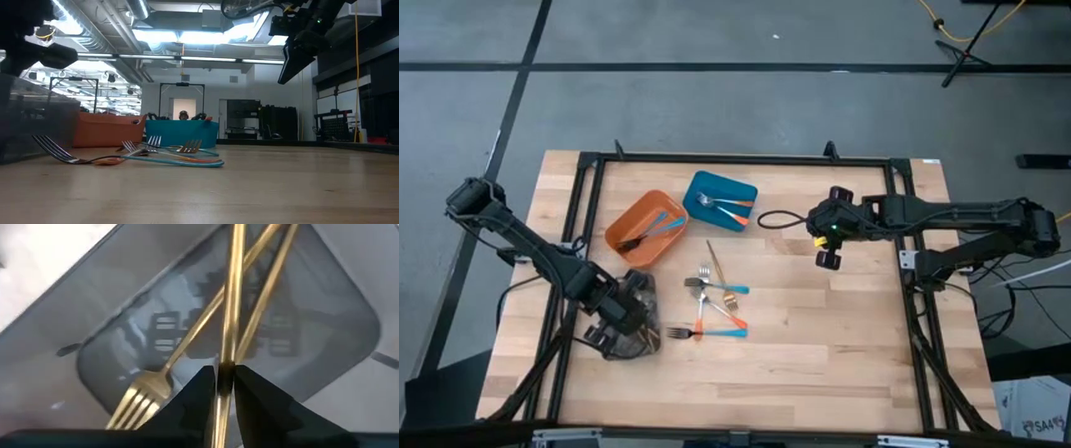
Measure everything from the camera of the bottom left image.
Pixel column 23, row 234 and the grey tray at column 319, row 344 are 20 cm apart.
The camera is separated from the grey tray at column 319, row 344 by 17 cm.
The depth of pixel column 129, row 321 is 17 cm.
